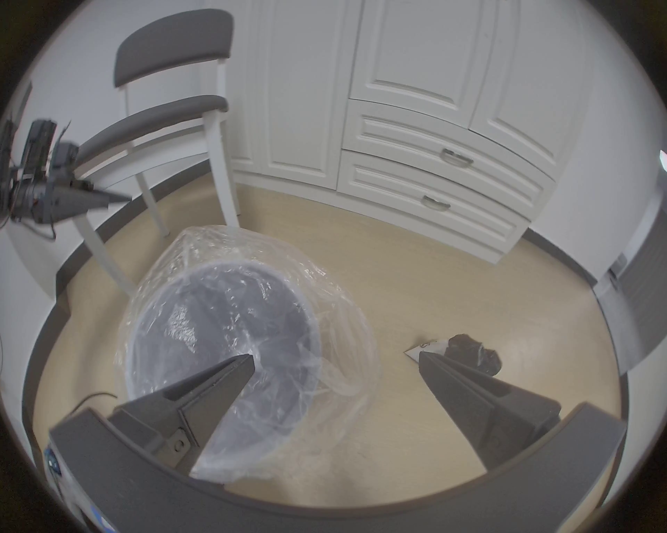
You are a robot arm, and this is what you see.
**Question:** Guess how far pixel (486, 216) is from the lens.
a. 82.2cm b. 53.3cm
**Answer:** b.

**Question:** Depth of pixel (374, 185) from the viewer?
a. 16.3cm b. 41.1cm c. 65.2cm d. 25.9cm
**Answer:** c.

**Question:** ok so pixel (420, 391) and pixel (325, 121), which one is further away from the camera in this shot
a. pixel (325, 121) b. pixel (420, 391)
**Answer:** a.

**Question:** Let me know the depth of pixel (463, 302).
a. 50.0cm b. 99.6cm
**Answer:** a.

